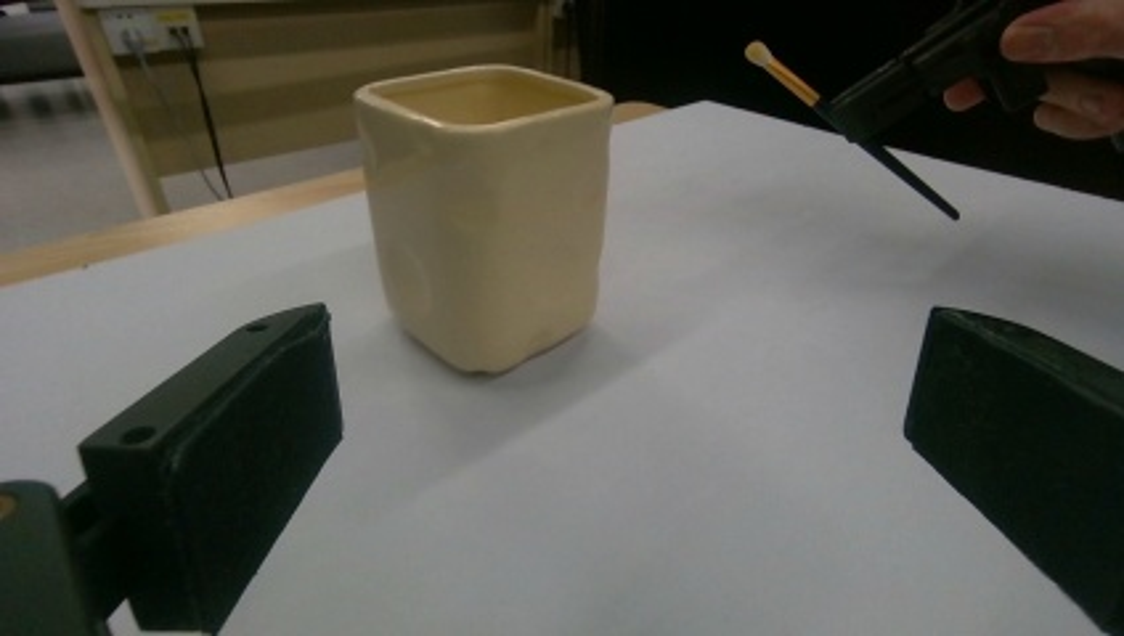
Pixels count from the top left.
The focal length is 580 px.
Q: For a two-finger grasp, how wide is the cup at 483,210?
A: 9.9 cm
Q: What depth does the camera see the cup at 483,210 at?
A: 20.3 cm
